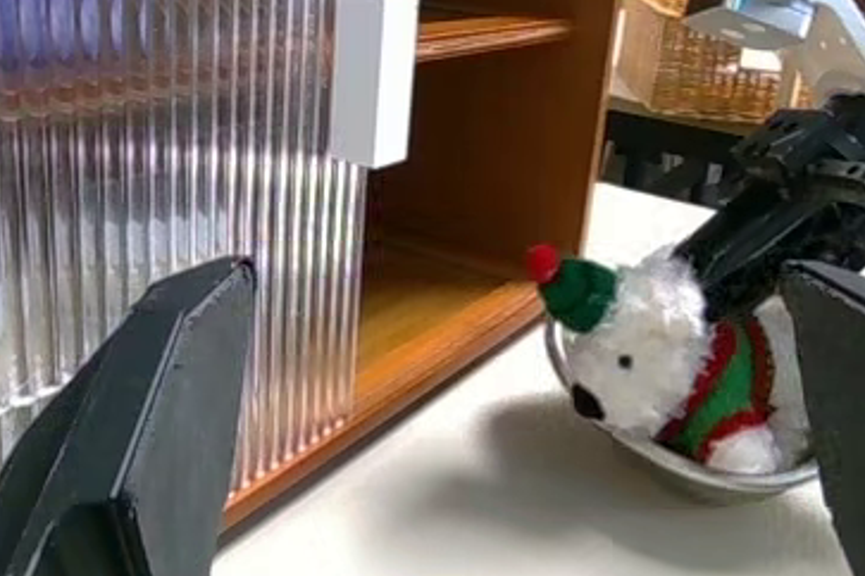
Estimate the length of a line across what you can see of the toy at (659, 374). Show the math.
Real size: about 7.0 cm
Opposite edges: (637, 433), (696, 280)
Size in the image = sqrt((696 - 637)^2 + (433 - 280)^2) = 164 px
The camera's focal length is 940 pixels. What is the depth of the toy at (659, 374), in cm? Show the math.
Depth = focal length * real size / size in the image = 940 * 7.0 / 164 = 40.1 cm
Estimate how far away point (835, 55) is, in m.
0.387
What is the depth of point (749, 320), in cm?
39.0
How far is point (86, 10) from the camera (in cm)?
22.4
